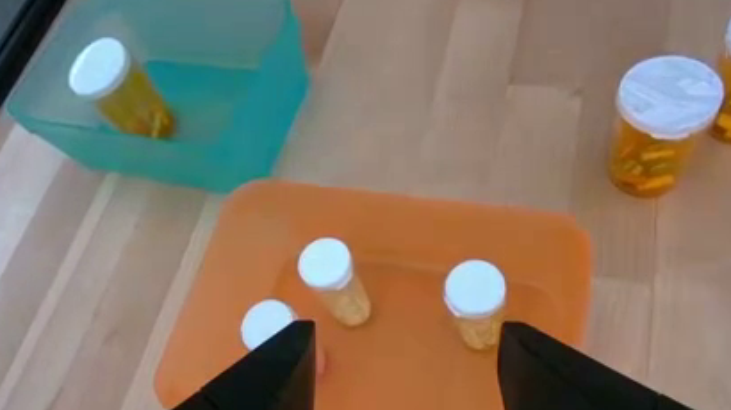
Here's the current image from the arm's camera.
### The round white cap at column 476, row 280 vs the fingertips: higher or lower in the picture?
Higher

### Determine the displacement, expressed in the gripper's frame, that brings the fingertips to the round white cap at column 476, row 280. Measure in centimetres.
Right by 4.5 cm, then down by 4.3 cm, then forward by 14.4 cm

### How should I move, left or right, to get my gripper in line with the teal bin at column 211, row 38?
Left

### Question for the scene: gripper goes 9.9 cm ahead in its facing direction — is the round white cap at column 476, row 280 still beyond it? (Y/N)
Y

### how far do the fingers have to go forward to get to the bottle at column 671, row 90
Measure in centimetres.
Around 19.3 cm

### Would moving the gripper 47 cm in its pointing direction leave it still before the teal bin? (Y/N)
N

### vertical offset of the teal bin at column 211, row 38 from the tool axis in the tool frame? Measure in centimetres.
Up by 6.3 cm

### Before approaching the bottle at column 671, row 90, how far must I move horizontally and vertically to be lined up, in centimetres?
Right by 14.4 cm, then up by 3.7 cm

